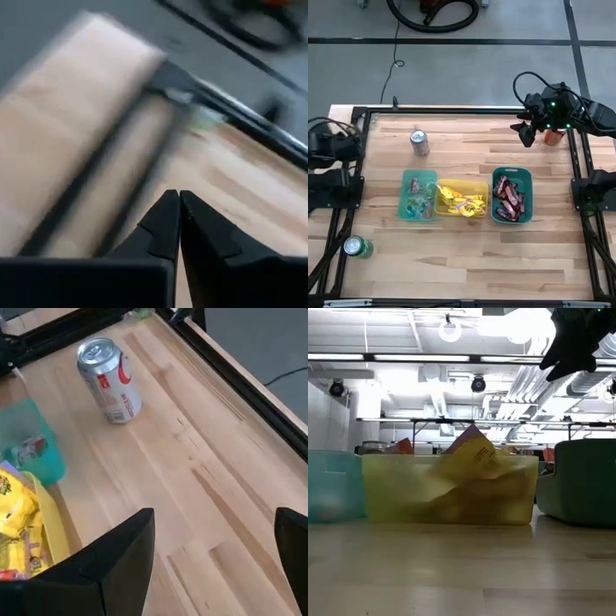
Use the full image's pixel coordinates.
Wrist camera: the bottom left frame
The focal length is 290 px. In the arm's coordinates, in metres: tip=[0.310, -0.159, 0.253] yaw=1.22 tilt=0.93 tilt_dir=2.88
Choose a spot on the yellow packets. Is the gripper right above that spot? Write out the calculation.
Yellow packets: at (0, 499)
Spot straight below the gripper: (229, 608)
Error right in the image ≈ -0.268 m
Error up in the image ≈ 0.116 m
Image right, in the arm's axes = (cos(yaw), sin(yaw)) = (cos(1.22), sin(1.22)) = (0.344, 0.939)
Image up, in the arm's axes = (-sin(yaw), cos(yaw)) = (-0.939, 0.344)
Move = error right × image right + error up × image up = -0.268 × (0.344, 0.939) + 0.116 × (-0.939, 0.344) = (-0.201, -0.212) m
Target = tip + move = (0.310, -0.159) + (-0.201, -0.212) = (0.109, -0.371) m
Length of the move = √((-0.201)² + (-0.212)²) = 0.292 m
Lined up (within 0.02 m)? 0.292 ≥ 0.02, so no
